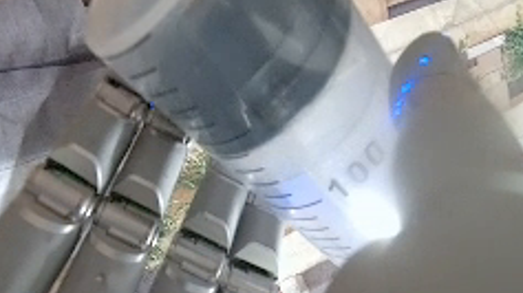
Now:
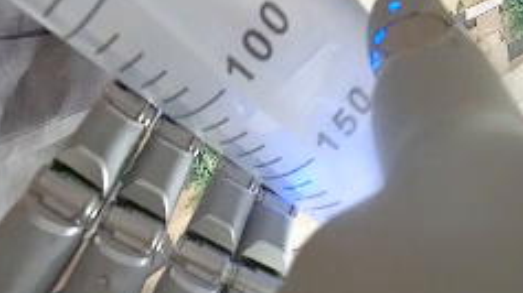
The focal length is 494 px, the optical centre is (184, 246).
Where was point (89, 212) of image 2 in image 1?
moved
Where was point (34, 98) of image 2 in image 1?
[52, 123]
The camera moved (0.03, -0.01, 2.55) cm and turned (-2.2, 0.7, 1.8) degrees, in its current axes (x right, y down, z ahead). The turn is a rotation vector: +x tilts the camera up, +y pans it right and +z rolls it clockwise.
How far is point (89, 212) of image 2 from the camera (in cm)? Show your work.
Match in image 1: it moved, so can't triangulate
Estimated depth: about 10.8 cm
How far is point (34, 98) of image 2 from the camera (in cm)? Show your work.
Match in image 1: (52, 123)
Lens distortion: small, but non-square pixels can throw off triangulation
Estimated depth: about 50.6 cm
